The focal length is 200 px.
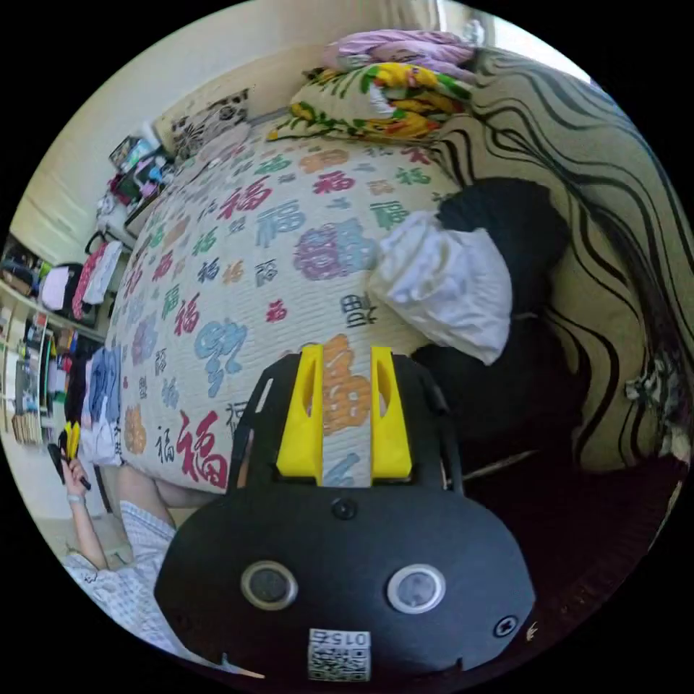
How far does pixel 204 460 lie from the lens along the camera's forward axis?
40.2cm

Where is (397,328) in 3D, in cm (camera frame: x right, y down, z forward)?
(9.6, -4.9, 40.0)

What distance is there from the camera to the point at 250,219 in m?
0.55

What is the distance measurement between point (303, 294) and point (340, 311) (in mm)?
98

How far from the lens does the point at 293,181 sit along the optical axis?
0.57 meters

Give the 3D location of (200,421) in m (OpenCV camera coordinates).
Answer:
(-0.381, 0.174, 0.421)

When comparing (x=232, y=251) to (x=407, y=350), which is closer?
(x=407, y=350)

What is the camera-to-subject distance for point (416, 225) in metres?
0.41

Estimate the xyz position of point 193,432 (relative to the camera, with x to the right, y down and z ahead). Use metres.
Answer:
(-0.412, 0.209, 0.419)

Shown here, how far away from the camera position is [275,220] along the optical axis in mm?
523

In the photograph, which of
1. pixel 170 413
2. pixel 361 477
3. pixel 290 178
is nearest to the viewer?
pixel 361 477

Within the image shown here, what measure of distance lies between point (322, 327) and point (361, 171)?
0.59 m

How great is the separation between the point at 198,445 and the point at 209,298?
403 mm

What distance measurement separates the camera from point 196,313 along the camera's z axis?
1.602ft

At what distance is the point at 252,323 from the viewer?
0.45m

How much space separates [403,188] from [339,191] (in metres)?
0.20

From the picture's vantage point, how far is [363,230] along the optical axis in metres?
0.47

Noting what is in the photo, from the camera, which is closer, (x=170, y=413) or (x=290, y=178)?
(x=170, y=413)

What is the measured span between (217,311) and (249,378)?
219 millimetres

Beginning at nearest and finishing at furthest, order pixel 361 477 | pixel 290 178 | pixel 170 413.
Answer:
pixel 361 477 → pixel 170 413 → pixel 290 178

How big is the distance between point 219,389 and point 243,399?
8.0 cm

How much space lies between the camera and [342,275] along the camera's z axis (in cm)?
44.0

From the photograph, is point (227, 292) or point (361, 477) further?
point (227, 292)
